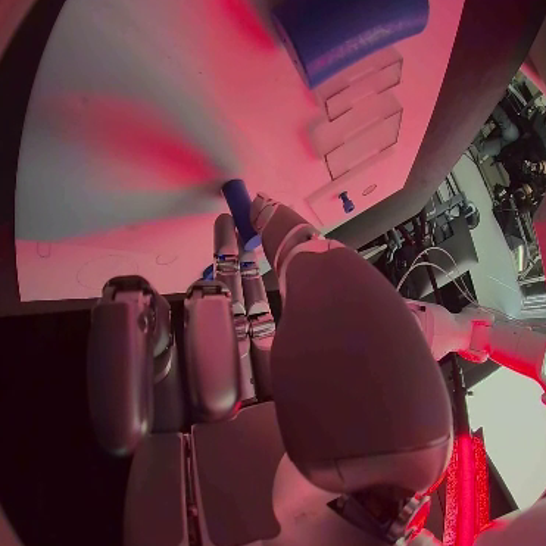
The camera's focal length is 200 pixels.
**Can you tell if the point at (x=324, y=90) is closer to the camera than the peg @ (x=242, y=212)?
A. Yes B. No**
A

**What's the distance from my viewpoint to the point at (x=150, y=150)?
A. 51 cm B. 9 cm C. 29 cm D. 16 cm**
B

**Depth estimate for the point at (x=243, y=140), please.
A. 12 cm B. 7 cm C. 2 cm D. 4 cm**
A

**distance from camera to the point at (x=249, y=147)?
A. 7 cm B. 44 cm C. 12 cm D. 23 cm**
C

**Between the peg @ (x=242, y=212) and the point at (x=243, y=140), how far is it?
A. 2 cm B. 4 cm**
B

